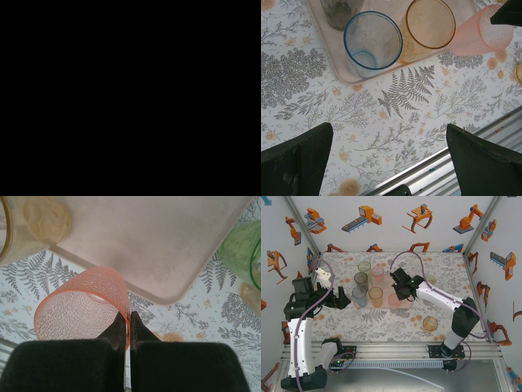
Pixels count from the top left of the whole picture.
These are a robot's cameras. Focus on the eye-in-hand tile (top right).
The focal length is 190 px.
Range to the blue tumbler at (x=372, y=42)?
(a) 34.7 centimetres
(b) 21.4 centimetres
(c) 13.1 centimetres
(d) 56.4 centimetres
(a) 34.7 centimetres
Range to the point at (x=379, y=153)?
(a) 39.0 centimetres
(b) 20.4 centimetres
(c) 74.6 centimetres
(a) 39.0 centimetres
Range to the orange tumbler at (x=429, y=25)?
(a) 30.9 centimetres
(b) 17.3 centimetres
(a) 30.9 centimetres
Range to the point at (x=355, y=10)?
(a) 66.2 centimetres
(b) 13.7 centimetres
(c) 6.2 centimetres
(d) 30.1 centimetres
(d) 30.1 centimetres
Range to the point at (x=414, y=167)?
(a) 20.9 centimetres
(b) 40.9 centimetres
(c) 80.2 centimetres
(b) 40.9 centimetres
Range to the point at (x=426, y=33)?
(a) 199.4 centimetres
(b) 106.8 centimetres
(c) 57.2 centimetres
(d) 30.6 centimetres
(d) 30.6 centimetres
